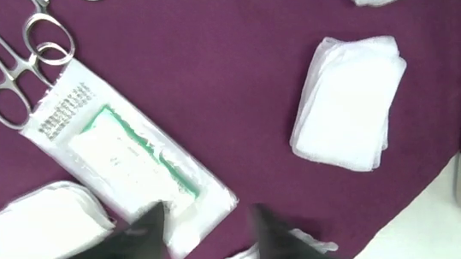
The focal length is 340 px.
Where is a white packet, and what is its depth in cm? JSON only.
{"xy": [84, 123], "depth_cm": 20.5}
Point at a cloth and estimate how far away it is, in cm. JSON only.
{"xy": [353, 77], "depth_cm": 18.2}
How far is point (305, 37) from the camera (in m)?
0.188
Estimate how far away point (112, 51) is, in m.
0.190
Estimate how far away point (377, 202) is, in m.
0.229
